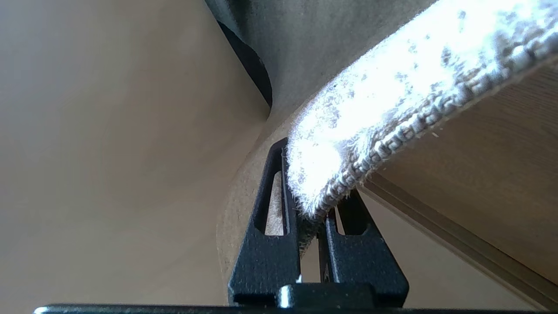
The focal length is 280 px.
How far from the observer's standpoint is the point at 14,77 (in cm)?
21.0

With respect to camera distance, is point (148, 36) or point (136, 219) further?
point (136, 219)

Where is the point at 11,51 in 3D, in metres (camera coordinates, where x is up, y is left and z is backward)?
(0.077, 0.197, -0.201)

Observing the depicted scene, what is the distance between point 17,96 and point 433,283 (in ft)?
2.71

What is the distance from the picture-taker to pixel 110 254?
1.225 feet

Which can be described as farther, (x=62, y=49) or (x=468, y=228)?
(x=468, y=228)

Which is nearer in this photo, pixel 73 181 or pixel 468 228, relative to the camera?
pixel 73 181

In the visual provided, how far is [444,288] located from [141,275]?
67.6cm

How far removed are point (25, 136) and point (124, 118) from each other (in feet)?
0.26

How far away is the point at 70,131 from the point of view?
258 millimetres

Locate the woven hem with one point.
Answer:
(375, 148)

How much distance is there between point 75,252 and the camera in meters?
0.33

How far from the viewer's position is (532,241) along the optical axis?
1.668 ft

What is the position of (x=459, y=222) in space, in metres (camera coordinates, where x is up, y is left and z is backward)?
(-0.154, -0.420, -0.660)

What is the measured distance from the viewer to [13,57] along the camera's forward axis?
204mm

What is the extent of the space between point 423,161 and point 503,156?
0.573ft

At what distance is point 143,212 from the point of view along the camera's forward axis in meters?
0.38

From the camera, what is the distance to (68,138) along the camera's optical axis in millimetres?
259
